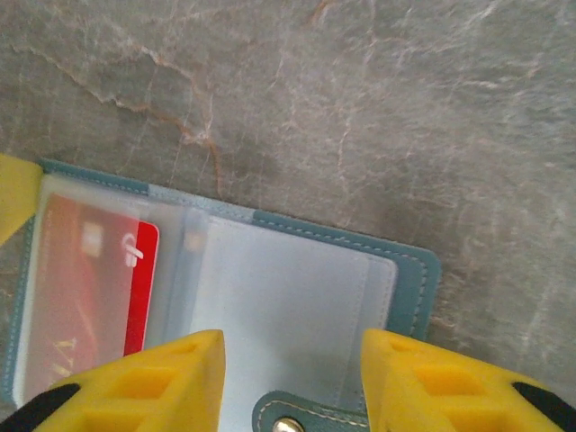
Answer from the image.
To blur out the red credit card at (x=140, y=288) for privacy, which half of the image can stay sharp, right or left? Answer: right
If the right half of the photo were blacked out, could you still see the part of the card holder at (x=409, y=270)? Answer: no
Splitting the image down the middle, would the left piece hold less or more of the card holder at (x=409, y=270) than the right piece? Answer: less
